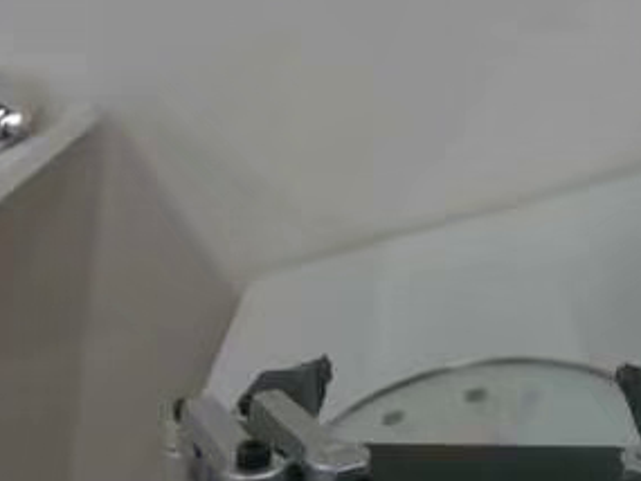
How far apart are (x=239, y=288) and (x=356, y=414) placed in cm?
31.8

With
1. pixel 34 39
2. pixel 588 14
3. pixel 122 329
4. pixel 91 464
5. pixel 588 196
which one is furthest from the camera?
pixel 91 464

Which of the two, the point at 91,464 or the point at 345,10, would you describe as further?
the point at 91,464

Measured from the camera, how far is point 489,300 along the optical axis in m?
0.559

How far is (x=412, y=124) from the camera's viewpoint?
0.658m

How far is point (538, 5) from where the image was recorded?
1.929ft

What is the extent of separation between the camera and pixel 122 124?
70.8 centimetres

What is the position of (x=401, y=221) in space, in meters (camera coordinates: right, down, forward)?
(0.079, -0.019, 0.705)

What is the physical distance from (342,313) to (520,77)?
25.3 centimetres

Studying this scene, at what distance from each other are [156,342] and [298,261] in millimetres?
188

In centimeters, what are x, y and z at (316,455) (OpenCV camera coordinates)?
(0.0, 4.4, 15.6)

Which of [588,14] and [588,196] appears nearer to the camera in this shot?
[588,14]

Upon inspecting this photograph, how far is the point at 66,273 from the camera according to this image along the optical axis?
795 millimetres

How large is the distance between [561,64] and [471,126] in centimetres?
9.7

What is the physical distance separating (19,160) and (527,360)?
40.6 centimetres

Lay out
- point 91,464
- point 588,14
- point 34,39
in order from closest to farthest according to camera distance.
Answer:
point 588,14 < point 34,39 < point 91,464

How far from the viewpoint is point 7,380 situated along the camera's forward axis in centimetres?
87.4

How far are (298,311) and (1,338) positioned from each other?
36.7cm

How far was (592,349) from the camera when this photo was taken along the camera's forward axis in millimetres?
469

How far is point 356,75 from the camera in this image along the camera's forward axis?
0.646 m

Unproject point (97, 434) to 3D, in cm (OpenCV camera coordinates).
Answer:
(-24.2, 21.5, 89.3)

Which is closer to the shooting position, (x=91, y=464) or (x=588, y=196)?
(x=588, y=196)

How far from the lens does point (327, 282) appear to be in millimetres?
679
